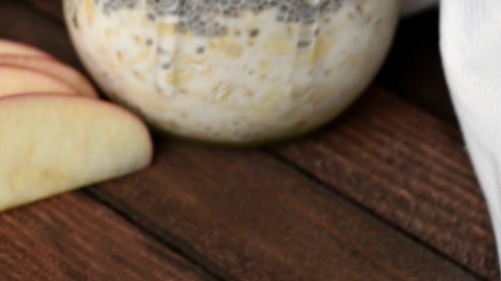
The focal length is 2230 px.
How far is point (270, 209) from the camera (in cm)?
50.6
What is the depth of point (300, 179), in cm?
51.5
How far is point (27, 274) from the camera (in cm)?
48.6
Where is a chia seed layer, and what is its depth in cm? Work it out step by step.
Pixel: (226, 27)
Edge pixels: (63, 3), (388, 44)
Span in the image = sqrt((388 - 63)**2 + (44 - 3)**2) = 328 px
Physical span ~ 7.3 cm
Distance = focal length * physical span / span in the image = 2230 * 7.3 / 328 = 49.6 cm
